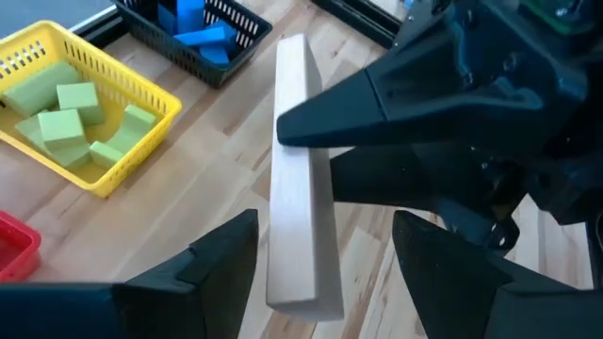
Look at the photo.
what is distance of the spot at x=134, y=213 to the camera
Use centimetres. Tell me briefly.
About 28.7 cm from the camera.
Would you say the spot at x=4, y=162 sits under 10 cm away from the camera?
No
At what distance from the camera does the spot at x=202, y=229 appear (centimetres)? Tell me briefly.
Around 30.0 cm.
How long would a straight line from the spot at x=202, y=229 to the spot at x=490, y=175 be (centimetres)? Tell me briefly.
25.7 cm or so.
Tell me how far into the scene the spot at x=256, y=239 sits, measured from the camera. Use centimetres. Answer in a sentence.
I'd say 9.9 cm.
